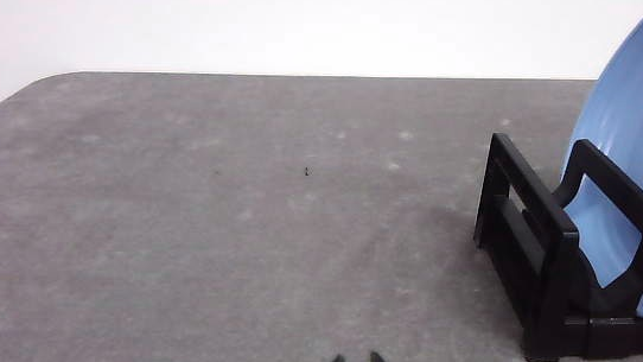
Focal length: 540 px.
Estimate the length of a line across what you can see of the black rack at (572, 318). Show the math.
True span ≈ 12.3 cm
Edge pixels: (593, 146), (600, 357)
Span in the image = √((600 − 593)² + (357 − 146)²) = 211 px
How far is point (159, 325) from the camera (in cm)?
30.1
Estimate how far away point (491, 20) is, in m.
0.67
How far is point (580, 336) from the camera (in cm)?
27.9
